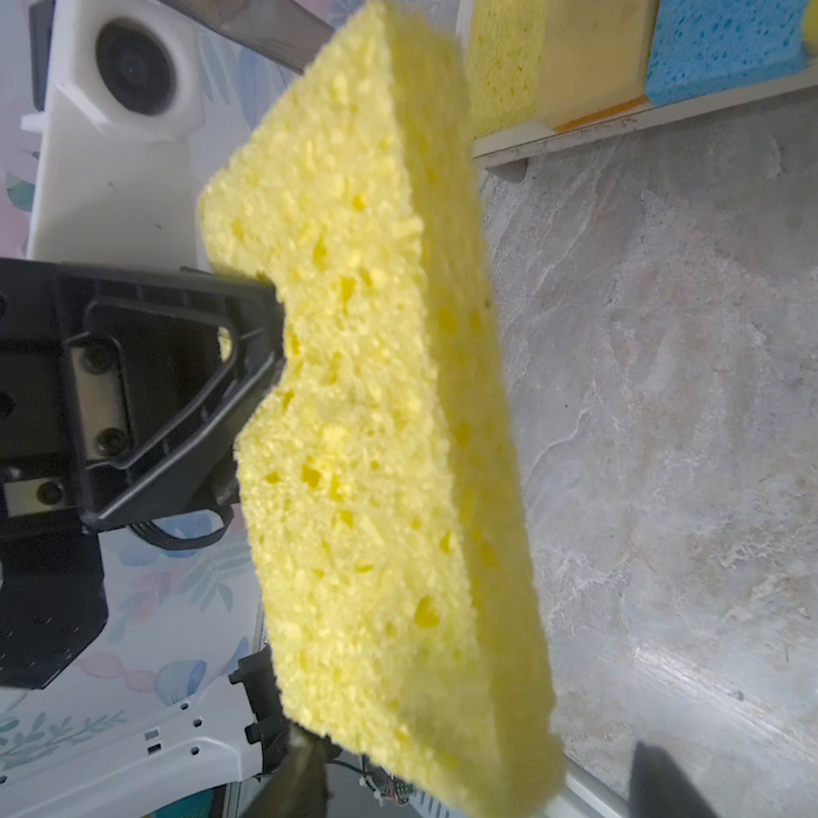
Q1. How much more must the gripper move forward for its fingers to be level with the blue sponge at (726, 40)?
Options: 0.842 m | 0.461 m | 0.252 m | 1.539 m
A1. 0.252 m

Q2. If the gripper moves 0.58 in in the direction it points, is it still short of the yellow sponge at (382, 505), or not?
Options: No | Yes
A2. Yes

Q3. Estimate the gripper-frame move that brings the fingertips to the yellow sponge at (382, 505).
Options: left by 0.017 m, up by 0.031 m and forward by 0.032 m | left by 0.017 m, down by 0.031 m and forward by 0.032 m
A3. left by 0.017 m, up by 0.031 m and forward by 0.032 m

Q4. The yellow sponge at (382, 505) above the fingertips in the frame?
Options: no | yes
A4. yes

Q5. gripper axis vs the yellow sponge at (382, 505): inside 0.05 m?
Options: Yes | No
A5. Yes

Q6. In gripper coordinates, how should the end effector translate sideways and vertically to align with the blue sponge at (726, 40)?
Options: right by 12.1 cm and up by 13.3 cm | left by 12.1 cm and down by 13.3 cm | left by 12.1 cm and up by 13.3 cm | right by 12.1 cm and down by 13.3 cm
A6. right by 12.1 cm and up by 13.3 cm

